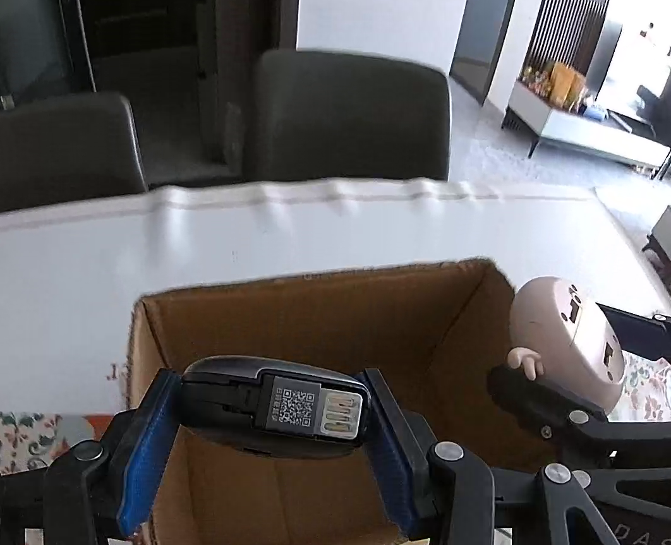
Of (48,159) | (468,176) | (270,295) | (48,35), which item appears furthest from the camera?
(468,176)

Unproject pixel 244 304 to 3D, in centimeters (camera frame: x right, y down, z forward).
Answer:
(-5.2, 1.9, 21.9)

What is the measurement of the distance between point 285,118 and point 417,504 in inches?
25.31

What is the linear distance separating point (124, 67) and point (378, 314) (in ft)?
10.04

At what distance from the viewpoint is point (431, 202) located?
540 millimetres

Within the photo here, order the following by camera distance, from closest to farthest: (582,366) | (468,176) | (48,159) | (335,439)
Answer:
(335,439), (582,366), (48,159), (468,176)

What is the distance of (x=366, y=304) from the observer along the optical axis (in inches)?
9.94

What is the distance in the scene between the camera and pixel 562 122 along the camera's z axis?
208.6cm

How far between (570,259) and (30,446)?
713 mm

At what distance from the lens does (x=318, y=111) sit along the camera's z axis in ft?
2.07

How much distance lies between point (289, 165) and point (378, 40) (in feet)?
2.70

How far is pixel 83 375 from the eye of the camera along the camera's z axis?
0.979 feet

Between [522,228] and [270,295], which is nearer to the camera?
[270,295]

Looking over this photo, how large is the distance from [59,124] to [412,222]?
1.670 feet

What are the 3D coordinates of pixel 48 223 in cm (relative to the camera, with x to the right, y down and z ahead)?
(-37.3, -6.8, 40.7)

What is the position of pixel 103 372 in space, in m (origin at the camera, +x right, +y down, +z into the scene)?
(-0.212, 0.094, 0.305)

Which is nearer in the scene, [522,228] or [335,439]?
[335,439]

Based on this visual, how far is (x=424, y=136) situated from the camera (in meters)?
0.69

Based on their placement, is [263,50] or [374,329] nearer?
[374,329]

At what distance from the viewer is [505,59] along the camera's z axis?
90.77 inches

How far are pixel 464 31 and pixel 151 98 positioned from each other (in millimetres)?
2827

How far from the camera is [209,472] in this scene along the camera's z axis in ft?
0.88

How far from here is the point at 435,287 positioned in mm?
262
